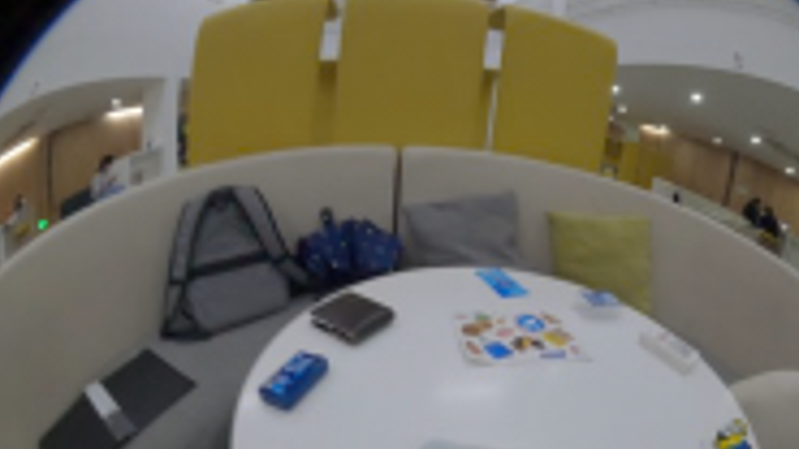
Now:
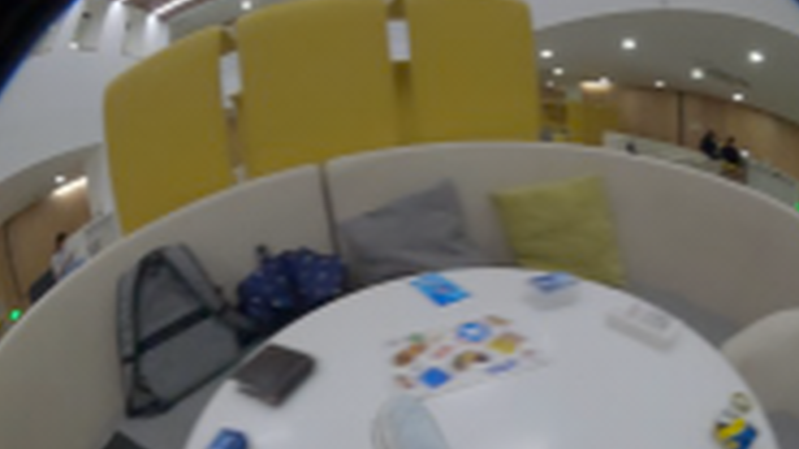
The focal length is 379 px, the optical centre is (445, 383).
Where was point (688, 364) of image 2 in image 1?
[702, 389]
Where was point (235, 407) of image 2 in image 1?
[310, 338]
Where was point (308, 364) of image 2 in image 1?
[387, 315]
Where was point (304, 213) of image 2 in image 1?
[374, 189]
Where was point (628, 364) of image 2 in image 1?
[654, 377]
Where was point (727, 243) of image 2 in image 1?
[750, 304]
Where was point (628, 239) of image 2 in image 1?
[662, 281]
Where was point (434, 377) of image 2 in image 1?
[497, 350]
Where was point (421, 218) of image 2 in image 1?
[482, 219]
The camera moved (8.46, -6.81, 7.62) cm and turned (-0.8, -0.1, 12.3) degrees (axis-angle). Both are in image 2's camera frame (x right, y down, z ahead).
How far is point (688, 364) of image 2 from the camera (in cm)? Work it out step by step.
Match in image 1: (702, 389)
Lens distortion: too large to triangulate
Depth ≈ 49.4 cm
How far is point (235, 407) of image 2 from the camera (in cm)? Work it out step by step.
Match in image 1: (310, 338)
Lens distortion: too large to triangulate
Depth ≈ 49.5 cm
